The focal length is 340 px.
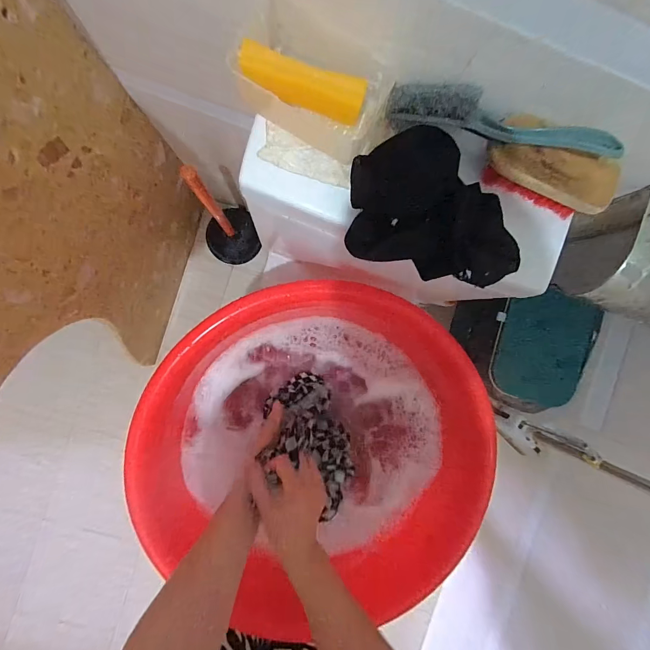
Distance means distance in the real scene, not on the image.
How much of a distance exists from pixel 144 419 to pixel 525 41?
25.56 inches

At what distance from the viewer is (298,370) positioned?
0.600 m

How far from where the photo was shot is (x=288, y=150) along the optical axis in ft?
1.065

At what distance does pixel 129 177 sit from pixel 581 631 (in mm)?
1304

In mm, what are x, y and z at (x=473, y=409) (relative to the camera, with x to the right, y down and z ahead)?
(229, 129, 527)

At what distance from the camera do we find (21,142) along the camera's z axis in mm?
378

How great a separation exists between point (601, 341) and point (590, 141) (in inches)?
17.63

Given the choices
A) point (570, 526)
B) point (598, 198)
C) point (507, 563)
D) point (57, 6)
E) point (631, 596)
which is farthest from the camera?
point (507, 563)

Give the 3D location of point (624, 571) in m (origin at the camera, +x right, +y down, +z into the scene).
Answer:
(0.625, 0.515, 0.719)

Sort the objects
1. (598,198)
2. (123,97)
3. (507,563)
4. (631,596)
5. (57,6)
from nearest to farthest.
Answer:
(598,198) < (57,6) < (123,97) < (631,596) < (507,563)

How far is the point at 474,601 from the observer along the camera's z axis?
104.9 cm

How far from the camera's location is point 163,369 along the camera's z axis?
47.0 centimetres

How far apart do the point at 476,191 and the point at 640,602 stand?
0.897 meters

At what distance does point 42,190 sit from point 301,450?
46.3cm

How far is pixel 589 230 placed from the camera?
0.433 m

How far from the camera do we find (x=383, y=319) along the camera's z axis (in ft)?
1.740

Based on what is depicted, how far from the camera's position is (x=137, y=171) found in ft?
2.014

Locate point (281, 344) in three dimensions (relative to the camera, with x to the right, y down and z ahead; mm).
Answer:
(-75, 34, 593)

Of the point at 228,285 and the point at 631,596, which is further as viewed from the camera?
the point at 228,285

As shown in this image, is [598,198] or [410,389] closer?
[598,198]

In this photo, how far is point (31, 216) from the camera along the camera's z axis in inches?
16.51

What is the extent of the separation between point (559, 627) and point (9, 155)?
1.306 m

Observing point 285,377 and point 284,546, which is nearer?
point 284,546
